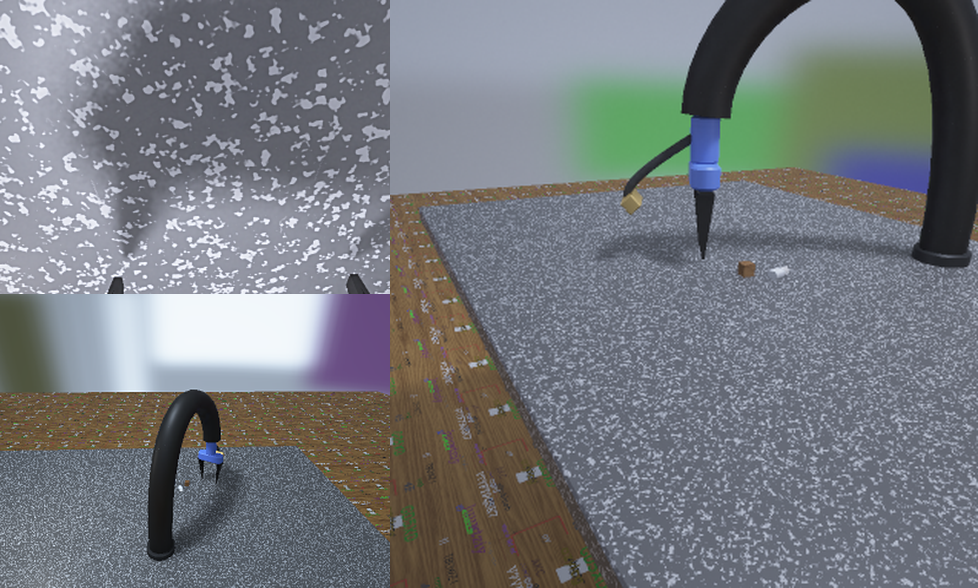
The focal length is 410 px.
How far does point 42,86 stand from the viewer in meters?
0.092

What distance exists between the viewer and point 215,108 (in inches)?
3.70

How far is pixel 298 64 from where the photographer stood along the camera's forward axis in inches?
3.45

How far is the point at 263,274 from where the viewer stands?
0.427 ft

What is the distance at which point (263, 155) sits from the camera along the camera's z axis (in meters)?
0.102

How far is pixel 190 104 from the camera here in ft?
0.307
